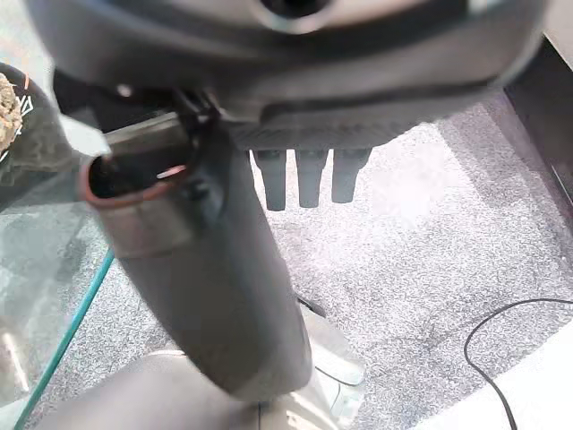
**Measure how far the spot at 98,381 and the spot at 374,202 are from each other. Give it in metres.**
0.711 m

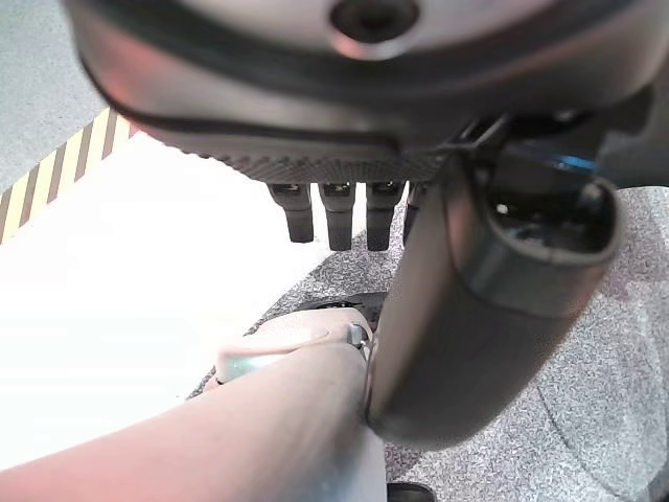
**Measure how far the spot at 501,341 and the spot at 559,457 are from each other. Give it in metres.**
0.584 m

